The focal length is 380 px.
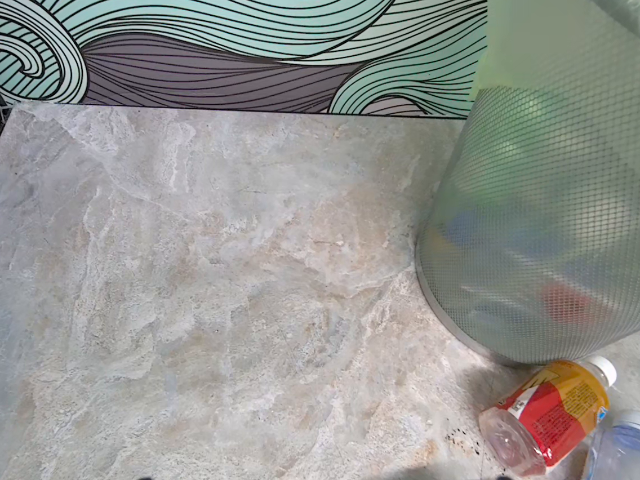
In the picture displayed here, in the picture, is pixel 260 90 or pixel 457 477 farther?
pixel 260 90

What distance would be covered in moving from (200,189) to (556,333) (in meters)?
0.38

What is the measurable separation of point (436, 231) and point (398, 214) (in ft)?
0.31

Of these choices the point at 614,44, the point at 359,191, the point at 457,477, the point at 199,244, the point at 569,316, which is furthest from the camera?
the point at 359,191

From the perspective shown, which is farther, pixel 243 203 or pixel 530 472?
pixel 243 203

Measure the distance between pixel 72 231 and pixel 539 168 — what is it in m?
0.42

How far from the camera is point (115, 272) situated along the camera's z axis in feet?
1.22

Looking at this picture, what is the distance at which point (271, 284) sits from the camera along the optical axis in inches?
15.19

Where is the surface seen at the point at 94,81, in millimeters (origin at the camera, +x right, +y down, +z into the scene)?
(-284, -184, 499)

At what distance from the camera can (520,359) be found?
0.35m

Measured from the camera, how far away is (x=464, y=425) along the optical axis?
33.1cm

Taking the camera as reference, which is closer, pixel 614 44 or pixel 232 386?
pixel 614 44

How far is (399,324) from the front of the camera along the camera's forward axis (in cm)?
37.8

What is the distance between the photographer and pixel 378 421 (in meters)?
0.33

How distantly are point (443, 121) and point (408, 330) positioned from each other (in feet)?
1.06

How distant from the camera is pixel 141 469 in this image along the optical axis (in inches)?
11.16

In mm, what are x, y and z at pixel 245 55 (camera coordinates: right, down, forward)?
(-95, -217, 501)

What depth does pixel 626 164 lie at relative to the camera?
0.636 feet

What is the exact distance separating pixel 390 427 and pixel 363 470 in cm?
4.2

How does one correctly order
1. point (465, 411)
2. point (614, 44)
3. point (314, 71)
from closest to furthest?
point (614, 44), point (465, 411), point (314, 71)

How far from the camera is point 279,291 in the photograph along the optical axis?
1.255 ft

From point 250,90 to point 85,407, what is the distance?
0.40m

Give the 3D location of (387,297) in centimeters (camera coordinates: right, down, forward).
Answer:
(7.1, 5.8, 39.3)
